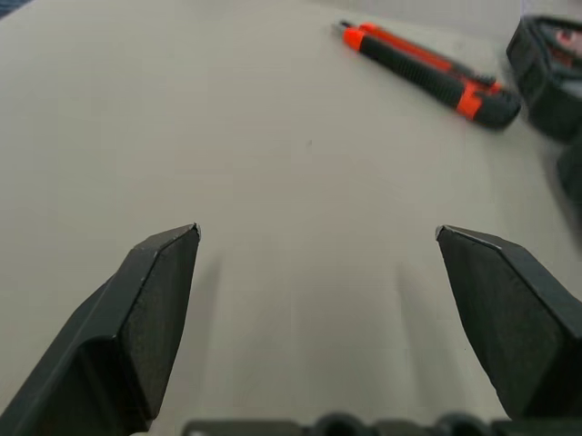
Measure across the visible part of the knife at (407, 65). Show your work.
Actual size: about 13.8 cm
Edge pixels: (341, 35), (516, 114)
Size in pixels = sqrt((516 - 341)^2 + (114 - 35)^2) = 192 px
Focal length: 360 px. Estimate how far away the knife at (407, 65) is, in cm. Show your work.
Distance from the camera = focal length * actual size / size in pixels = 360 * 13.8 / 192 = 25.9 cm
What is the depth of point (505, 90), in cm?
23.2
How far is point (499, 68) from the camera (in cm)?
29.8
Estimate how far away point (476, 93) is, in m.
0.23
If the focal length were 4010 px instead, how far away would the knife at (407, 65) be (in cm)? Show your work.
Distance from the camera = focal length * actual size / size in pixels = 4010 * 13.8 / 192 = 288.2 cm
